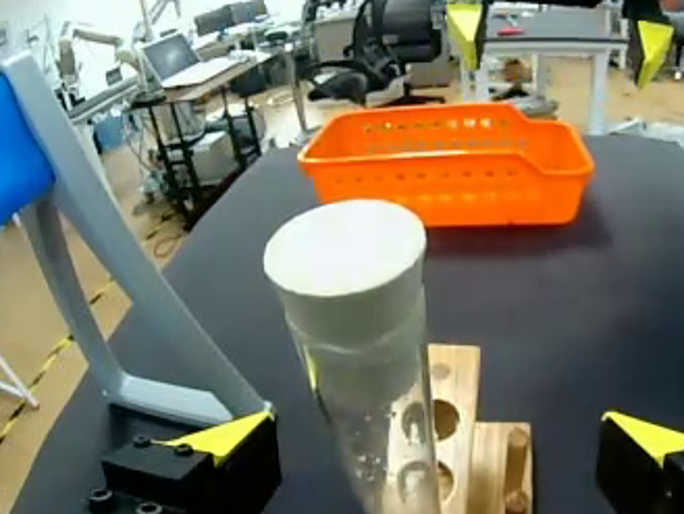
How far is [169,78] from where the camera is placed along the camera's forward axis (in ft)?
6.391

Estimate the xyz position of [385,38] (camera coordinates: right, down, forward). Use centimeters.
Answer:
(25.8, -158.3, 292.3)

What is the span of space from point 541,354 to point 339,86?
2.093 metres

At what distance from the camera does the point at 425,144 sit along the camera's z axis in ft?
1.727

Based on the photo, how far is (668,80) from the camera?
10.736 feet

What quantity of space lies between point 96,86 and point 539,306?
5425 mm

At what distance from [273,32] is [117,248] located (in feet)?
7.956

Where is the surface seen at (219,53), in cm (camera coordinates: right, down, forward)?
(-156.9, -239.4, 477.6)

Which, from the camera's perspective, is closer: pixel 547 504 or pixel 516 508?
pixel 516 508

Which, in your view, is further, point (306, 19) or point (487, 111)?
point (306, 19)

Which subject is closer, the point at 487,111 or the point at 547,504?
the point at 547,504

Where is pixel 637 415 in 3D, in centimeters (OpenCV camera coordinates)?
(18.5, 10.5, 22.5)

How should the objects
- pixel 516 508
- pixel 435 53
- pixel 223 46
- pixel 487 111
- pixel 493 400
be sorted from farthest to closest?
pixel 223 46
pixel 435 53
pixel 487 111
pixel 493 400
pixel 516 508

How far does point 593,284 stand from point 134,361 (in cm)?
41.8

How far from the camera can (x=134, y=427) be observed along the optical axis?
30.9 centimetres

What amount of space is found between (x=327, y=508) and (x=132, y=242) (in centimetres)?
18.6

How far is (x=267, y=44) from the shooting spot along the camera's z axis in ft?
7.563

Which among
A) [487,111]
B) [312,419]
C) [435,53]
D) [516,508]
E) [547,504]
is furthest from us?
[435,53]

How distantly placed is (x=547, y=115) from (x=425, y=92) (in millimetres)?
1662

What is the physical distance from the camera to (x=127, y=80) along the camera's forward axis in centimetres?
292.0

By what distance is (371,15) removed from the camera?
228.1 centimetres

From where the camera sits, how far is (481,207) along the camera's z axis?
1.356ft

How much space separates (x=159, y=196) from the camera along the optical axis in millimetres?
2786
